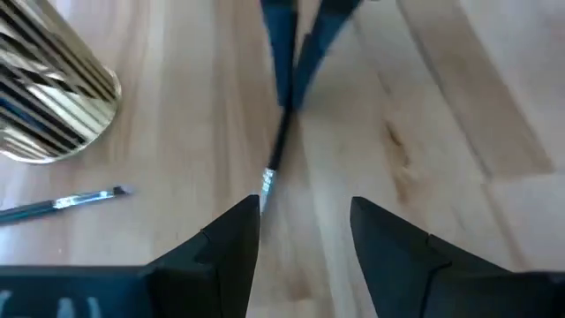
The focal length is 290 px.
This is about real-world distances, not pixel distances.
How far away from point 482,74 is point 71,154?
9.58 inches

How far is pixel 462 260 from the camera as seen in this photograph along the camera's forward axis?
62 mm

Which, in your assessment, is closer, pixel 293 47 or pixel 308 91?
pixel 293 47

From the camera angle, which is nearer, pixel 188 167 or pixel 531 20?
pixel 188 167

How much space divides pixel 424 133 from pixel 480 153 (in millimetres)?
29

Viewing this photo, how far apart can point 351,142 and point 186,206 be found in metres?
0.093

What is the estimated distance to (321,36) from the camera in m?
0.134

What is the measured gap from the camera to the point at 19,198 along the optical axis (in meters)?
0.154

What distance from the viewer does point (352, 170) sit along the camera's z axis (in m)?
0.148

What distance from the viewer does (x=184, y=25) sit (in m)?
0.199

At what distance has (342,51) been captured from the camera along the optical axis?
18.0 centimetres

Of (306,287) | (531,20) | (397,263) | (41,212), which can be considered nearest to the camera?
(397,263)

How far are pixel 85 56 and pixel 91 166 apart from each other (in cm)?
6.0

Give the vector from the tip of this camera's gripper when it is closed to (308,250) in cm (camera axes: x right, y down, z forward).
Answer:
(0.1, 2.3, 2.4)

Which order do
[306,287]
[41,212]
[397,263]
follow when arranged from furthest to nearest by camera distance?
[41,212] → [306,287] → [397,263]

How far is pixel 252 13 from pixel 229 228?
0.173 metres

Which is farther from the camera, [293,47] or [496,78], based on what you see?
[496,78]

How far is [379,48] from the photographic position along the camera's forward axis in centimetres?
17.9

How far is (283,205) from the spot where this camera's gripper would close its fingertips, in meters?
0.035

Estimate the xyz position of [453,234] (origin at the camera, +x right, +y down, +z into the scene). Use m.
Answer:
(0.078, 0.034, 0.132)

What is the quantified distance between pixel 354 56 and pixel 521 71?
0.096 meters

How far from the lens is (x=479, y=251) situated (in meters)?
0.128

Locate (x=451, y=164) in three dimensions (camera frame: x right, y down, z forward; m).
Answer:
(0.085, 0.002, 0.145)

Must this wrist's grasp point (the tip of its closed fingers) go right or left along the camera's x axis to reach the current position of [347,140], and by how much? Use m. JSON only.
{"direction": "right", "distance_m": 0.024}

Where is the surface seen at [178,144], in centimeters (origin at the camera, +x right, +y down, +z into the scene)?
(-6.0, -1.0, 16.1)

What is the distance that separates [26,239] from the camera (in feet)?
0.475

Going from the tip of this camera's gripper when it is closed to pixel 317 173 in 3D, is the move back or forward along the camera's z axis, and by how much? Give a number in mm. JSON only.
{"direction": "forward", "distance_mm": 39}
